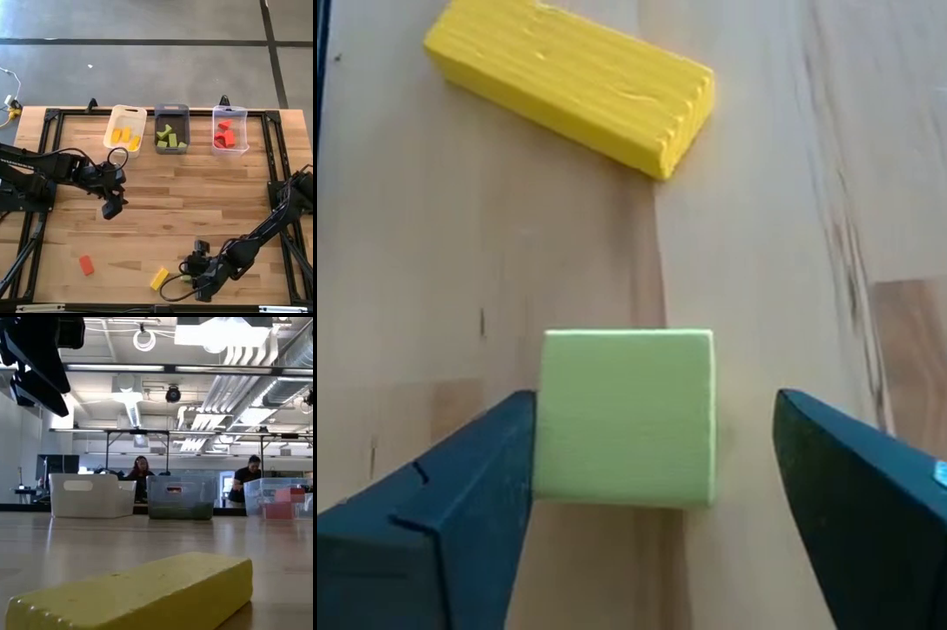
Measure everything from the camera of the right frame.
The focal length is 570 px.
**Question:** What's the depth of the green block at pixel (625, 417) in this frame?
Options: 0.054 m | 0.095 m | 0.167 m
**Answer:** 0.095 m

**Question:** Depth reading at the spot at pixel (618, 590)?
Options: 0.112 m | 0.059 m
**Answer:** 0.112 m

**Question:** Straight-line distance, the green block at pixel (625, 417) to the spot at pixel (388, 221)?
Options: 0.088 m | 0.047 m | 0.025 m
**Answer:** 0.088 m

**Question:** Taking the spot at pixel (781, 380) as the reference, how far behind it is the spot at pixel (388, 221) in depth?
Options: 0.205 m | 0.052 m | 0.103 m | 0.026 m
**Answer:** 0.026 m

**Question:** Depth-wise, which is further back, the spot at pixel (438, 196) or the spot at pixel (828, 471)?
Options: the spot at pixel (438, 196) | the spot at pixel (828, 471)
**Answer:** the spot at pixel (438, 196)

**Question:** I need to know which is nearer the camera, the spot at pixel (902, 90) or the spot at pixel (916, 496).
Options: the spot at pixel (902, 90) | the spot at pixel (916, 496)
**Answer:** the spot at pixel (916, 496)

